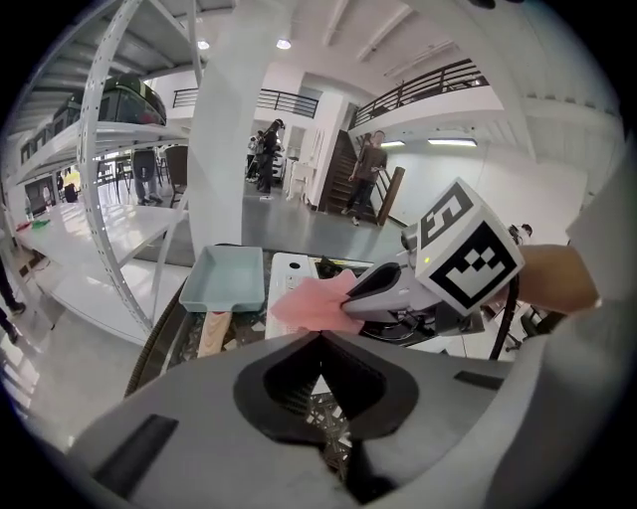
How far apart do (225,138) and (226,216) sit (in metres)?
0.367

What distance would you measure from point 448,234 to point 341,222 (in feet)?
8.424

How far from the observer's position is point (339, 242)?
6.373 ft

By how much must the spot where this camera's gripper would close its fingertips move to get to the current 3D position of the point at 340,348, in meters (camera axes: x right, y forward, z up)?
(0.005, -0.030, -0.001)

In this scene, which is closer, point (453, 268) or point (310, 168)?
point (453, 268)

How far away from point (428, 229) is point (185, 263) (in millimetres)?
1338

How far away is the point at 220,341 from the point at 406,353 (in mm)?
214

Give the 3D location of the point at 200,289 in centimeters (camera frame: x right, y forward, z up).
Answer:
(-25.5, 27.0, -7.3)

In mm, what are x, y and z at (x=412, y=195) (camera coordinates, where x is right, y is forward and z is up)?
(2331, 3236, 1520)

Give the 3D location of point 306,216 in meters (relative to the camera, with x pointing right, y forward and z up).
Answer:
(-0.212, 2.401, 0.655)

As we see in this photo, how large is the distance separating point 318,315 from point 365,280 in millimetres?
78

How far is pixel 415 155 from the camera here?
10.009ft

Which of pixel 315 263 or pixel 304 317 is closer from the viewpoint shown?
pixel 304 317

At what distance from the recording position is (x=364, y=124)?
349.4 centimetres

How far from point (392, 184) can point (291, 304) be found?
324.6cm

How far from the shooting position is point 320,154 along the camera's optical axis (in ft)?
8.002

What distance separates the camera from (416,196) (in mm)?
3143

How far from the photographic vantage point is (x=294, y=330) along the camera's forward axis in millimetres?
176

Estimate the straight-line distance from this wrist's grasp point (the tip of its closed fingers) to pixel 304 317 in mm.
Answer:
74

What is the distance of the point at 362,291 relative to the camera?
7.87 inches

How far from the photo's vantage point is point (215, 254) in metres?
0.363

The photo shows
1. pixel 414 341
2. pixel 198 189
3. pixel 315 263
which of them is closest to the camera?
pixel 414 341

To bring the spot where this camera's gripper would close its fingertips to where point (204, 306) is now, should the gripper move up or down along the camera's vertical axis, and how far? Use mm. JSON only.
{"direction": "down", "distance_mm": 36}

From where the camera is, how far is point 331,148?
2185mm

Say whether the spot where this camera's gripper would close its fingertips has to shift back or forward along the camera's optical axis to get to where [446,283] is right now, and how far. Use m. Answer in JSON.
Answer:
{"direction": "back", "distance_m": 0.024}

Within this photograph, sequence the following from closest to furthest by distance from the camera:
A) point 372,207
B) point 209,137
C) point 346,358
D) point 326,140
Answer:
point 346,358, point 209,137, point 326,140, point 372,207

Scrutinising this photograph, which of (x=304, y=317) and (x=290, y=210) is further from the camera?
(x=290, y=210)
